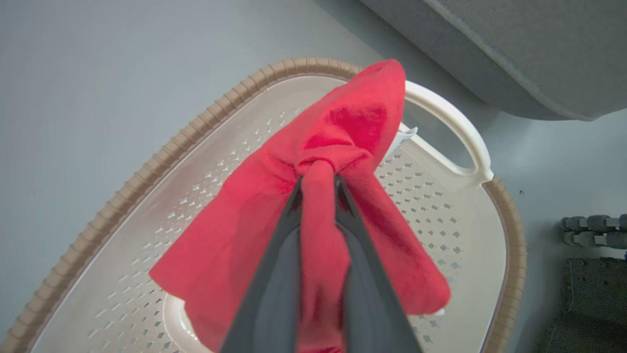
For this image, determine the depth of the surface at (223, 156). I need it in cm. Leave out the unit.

17.6

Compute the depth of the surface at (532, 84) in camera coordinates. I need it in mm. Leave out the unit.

249

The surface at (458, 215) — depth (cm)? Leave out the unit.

21.1

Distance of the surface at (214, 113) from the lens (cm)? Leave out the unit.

14.8

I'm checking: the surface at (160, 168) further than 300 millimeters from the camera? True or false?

False.

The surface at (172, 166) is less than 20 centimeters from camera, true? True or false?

True.

